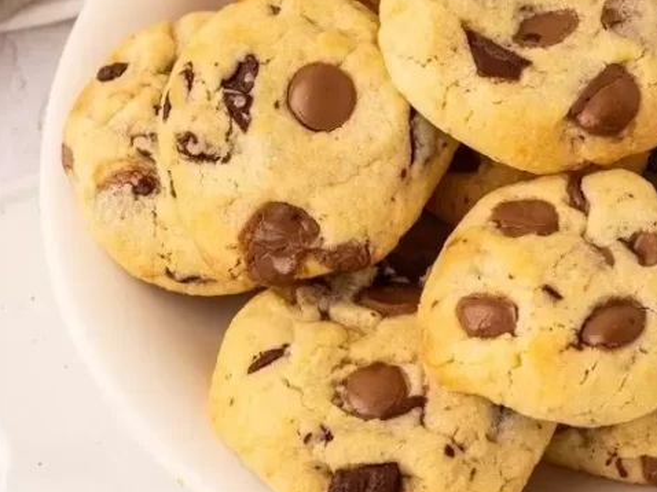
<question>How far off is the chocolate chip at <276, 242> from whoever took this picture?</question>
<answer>35.1 cm.</answer>
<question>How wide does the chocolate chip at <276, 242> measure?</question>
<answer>1.6 cm.</answer>
